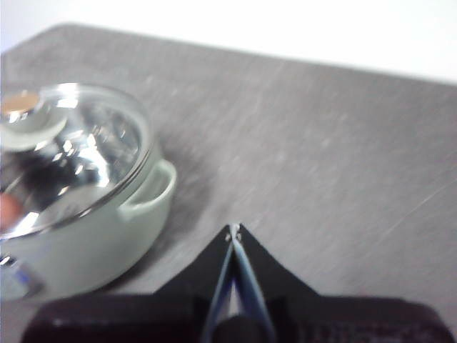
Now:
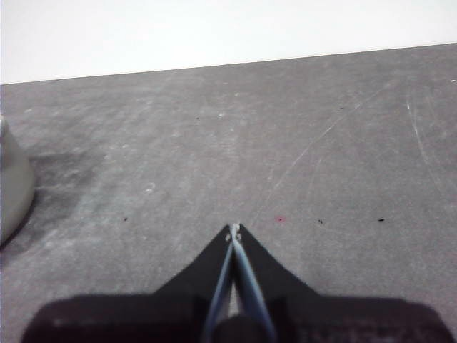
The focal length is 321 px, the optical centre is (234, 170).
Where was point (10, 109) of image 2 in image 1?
[133, 72]
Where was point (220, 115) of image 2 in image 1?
[325, 144]
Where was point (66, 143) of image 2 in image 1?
[185, 137]
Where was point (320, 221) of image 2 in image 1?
hidden
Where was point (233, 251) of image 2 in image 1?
on the gripper
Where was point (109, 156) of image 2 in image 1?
[223, 168]
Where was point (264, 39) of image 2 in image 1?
[387, 51]
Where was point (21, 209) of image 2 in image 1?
[164, 222]
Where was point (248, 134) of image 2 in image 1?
[349, 181]
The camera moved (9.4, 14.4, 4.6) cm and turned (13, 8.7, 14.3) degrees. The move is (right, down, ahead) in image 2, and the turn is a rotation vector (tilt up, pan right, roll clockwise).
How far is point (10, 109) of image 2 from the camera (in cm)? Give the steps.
Match in image 1: (133, 72)
Lens distortion: small
Without the rotation = (133, 72) rotated by (-13, -8.7, -14.3) degrees = (68, 178)
Shift in y = 178 - 109 = 69 px
Pixels from centre = 178 - 170 = 8 px
Depth = (focal length * move down - pixels from centre * move ahead) / shift = (321 * 14.4 - 8 * 4.6) / 69 = (4622.4 - 36.8) / 69 = 4585.6 / 69 = 66.5 cm
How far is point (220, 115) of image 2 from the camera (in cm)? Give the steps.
Match in image 1: (325, 144)
Lens distortion: small
Without the rotation = (325, 144) rotated by (-13, -8.7, -14.3) degrees = (275, 201)
Shift in y = 201 - 115 = 86 px
Pixels from centre = 201 - 170 = 31 px
Depth = (focal length * move down - pixels from centre * move ahead) / shift = (321 * 14.4 - 31 * 4.6) / 86 = (4622.4 - 142.6) / 86 = 4479.8 / 86 = 52.1 cm
